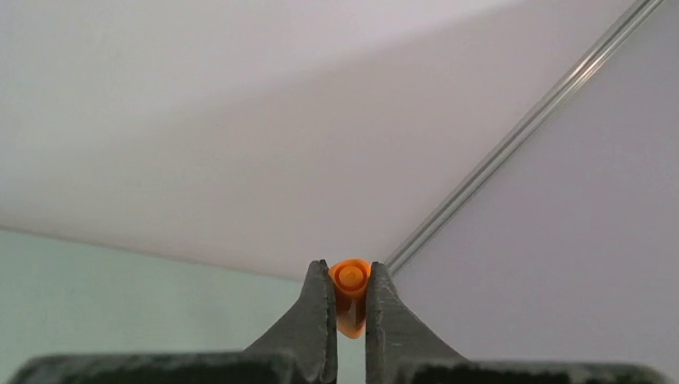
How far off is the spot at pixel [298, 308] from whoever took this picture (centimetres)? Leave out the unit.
10.3

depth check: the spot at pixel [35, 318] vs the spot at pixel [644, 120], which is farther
spot at pixel [644, 120]

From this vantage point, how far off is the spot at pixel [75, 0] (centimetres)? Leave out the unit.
45.0

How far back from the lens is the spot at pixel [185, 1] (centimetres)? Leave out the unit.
49.1

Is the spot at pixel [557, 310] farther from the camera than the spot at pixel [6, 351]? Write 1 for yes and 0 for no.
1

